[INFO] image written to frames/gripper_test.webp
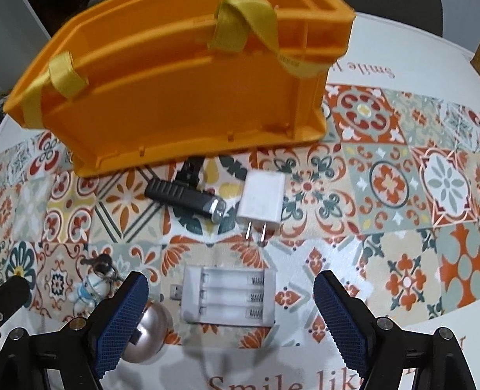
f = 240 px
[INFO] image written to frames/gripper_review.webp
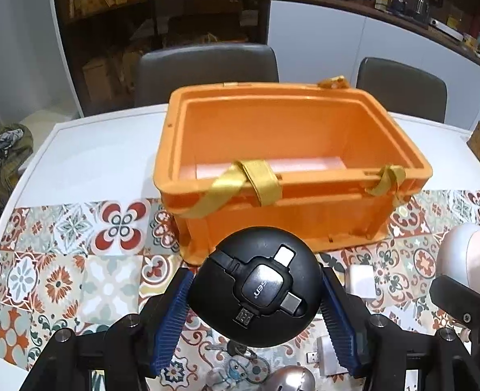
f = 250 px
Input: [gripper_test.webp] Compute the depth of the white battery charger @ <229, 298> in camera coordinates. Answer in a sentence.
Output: I'd estimate 18.4 centimeters.
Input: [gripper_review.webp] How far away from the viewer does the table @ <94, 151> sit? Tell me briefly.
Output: Roughly 46.5 centimeters.
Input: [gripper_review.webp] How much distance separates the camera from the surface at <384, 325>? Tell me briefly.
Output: Roughly 6.5 centimeters.
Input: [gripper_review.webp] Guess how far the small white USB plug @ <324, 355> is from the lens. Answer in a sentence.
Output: That's 21.8 centimeters.
